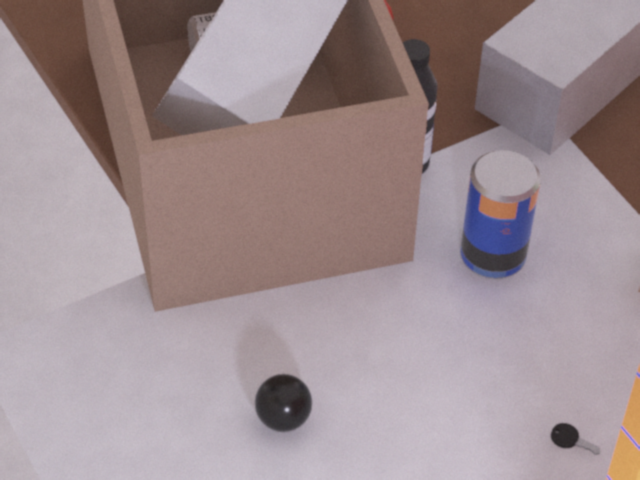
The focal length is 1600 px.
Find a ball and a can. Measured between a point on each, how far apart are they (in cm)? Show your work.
Ball: at (283, 403), depth: about 141.5 cm
Can: at (499, 214), depth: about 149.3 cm
Difference across the image: about 26.1 cm
Depth difference = 149.3 - 141.5 = 7.8 cm
Total distance = sqrt(difference across the image^2 + depth difference^2) = sqrt(26.1^2 + 7.8^2) = 27.2 cm
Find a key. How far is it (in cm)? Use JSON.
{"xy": [571, 438], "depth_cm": 144.9}
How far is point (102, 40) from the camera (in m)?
1.541
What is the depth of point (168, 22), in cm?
175.7
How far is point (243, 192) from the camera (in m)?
1.441
